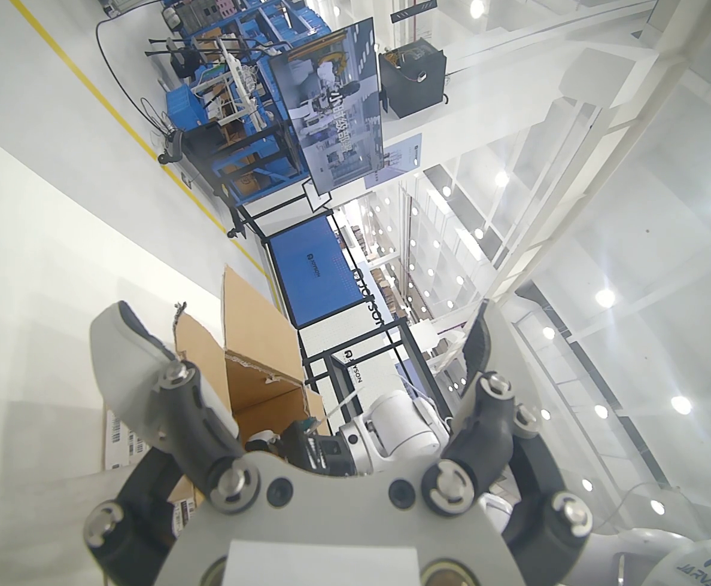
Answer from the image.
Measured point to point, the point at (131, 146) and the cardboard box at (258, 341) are 219 cm apart.
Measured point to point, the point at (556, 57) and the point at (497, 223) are 459 cm apart.
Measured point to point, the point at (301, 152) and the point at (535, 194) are 632 cm apart.
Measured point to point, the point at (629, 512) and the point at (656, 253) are 702 cm apart.
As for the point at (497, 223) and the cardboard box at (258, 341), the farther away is the point at (497, 223).
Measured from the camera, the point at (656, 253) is 607 cm away.
